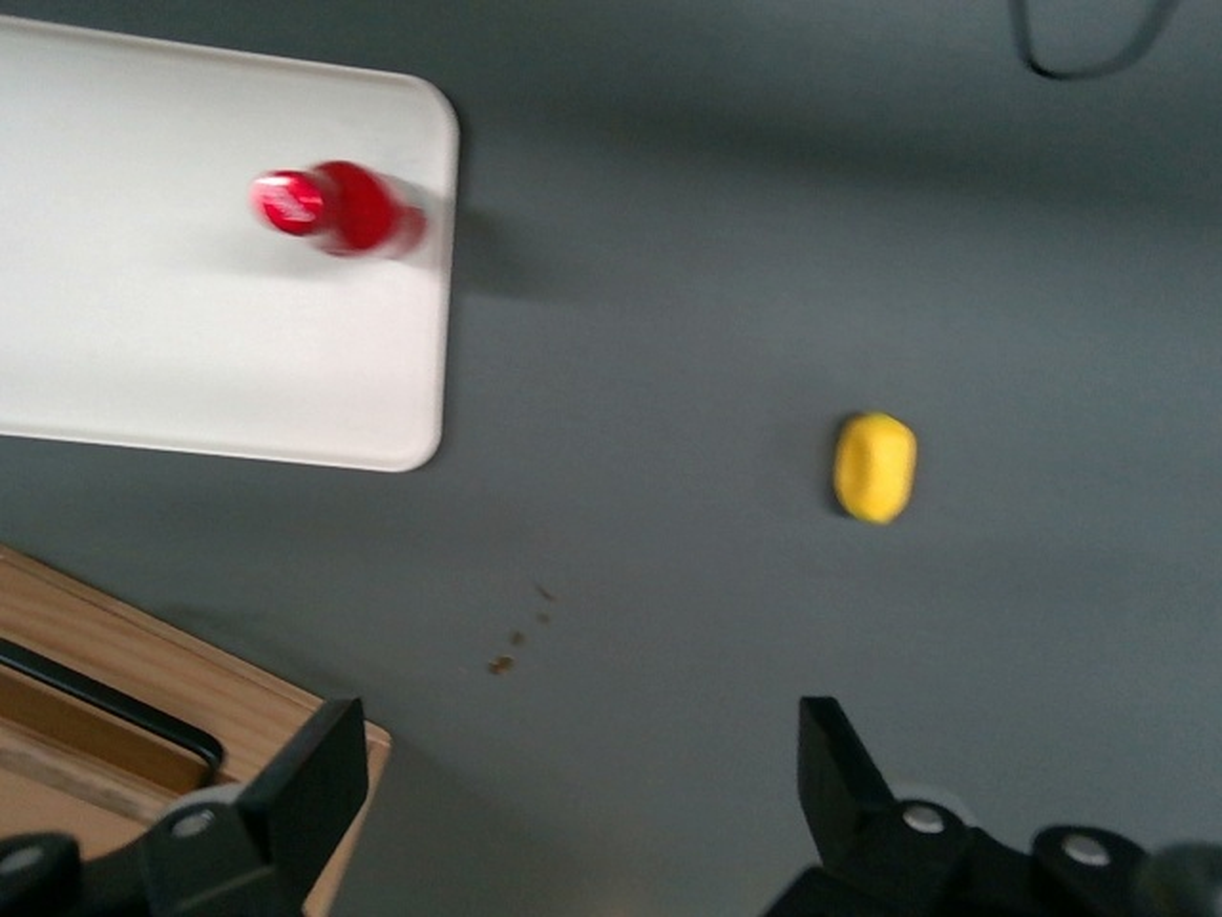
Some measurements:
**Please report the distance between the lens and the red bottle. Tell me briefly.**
14.4in from the camera.

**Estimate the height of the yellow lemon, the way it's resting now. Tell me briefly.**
Its top is 2.0in up.

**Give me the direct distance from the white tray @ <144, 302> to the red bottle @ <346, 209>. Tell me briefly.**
Best guess: 9.5in.

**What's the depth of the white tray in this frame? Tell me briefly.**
Roughly 20.0in from the viewpoint.

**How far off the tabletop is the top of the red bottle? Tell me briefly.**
Its top is 7.2in up.

